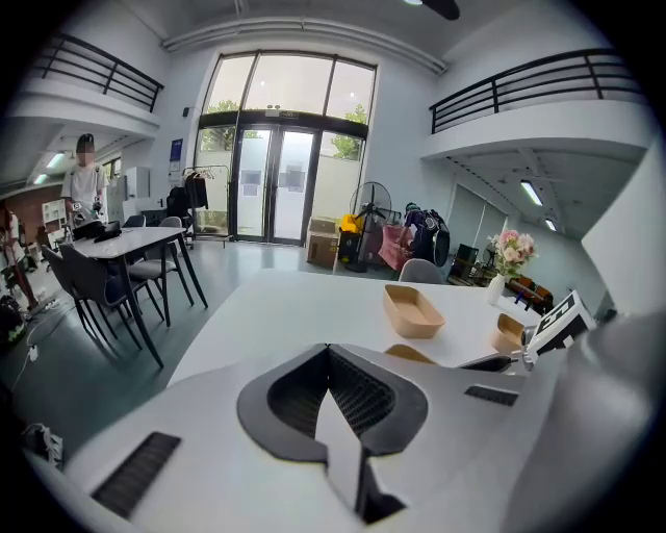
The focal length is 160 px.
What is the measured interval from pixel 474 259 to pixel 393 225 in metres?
2.714

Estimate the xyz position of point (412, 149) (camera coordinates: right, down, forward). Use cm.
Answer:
(168.8, -237.7, 253.4)

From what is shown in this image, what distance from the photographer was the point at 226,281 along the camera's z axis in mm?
1732

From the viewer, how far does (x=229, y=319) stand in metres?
0.281

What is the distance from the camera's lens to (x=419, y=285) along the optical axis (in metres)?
0.553

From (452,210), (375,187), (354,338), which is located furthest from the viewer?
(452,210)

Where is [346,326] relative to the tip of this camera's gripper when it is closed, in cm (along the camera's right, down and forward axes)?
(2.7, 7.5, 21.0)

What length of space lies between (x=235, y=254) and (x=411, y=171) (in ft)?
12.271

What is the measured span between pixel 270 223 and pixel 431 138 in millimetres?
3688

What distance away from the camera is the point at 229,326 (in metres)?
0.266

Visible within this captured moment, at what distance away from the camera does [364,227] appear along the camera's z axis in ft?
8.278

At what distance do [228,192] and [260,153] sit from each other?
989mm

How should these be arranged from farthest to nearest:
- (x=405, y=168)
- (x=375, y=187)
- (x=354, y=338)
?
(x=405, y=168), (x=375, y=187), (x=354, y=338)

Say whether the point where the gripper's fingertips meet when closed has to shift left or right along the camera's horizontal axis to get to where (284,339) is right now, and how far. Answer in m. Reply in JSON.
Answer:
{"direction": "left", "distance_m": 0.090}

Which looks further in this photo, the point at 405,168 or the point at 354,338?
the point at 405,168

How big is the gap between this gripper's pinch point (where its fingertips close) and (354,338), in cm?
20.5

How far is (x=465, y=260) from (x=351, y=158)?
149.03 inches

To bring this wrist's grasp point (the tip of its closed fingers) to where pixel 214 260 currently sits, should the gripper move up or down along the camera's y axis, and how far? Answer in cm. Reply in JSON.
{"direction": "up", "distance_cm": 13.5}

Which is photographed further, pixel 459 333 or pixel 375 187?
pixel 375 187

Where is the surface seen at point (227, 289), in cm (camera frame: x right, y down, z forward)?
(-116.7, 27.4, 159.8)

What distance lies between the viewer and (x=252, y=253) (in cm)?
261.3

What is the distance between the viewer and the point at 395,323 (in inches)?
12.28

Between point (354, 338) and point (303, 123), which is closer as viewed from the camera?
point (354, 338)

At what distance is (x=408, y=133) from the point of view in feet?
7.868

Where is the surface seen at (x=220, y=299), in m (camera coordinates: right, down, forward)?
(-1.141, 0.348, 1.425)

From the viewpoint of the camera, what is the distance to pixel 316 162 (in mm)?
2741

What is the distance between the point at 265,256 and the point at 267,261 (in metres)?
0.221
